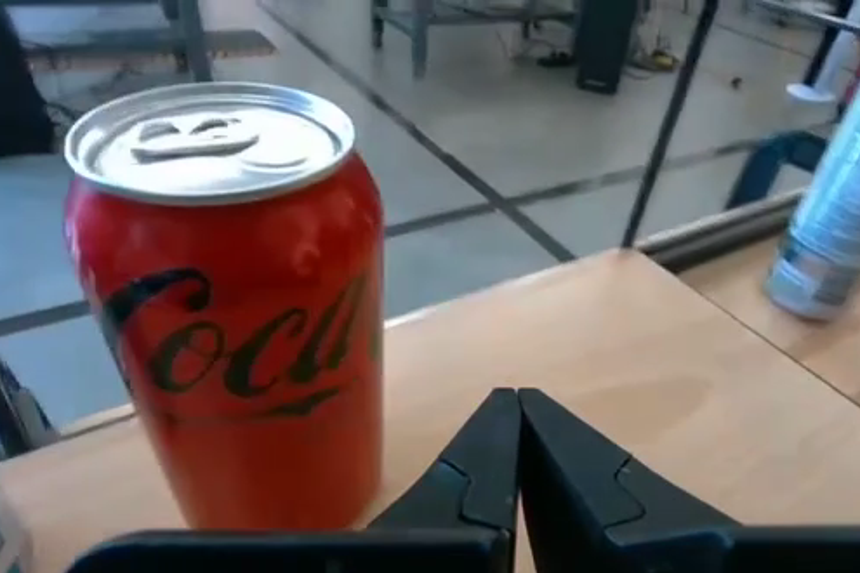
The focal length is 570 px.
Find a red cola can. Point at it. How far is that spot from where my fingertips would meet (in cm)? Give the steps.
Where the fingertips would meet: at (519, 415), depth: about 11.0 cm
Red cola can: at (230, 297), depth: about 10.4 cm
Ahead = object depth - fingertip depth = 10.4 - 11.0 = -0.6 cm
Right of the fingertips: about -5.4 cm
Down from the fingertips: about -2.3 cm
Total distance = sqrt(ahead^2 + right^2 + down^2) = sqrt((-0.6)^2 + (-5.4)^2 + (-2.3)^2) = 5.9 cm
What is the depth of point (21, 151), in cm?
216.3
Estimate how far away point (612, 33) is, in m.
3.25
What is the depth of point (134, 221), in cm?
9.9
